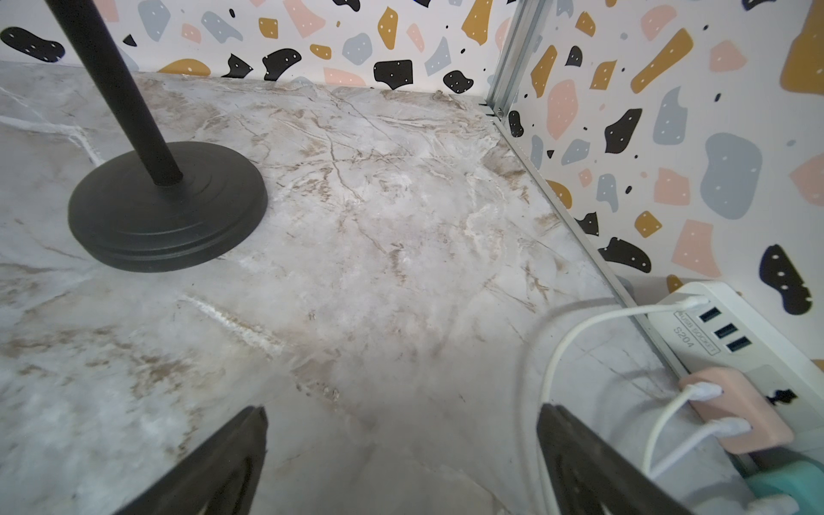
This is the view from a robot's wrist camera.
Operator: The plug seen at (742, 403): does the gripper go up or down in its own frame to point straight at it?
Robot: In the end effector's frame, pointing straight at the plug seen at (742, 403) requires the gripper to move down.
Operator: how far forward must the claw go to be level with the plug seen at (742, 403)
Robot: The approach-axis offset between the TCP and the plug seen at (742, 403) is 5 cm.
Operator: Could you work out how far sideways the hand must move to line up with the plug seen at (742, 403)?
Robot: The left-right offset of the plug seen at (742, 403) with respect to the end effector is 19 cm to the right.
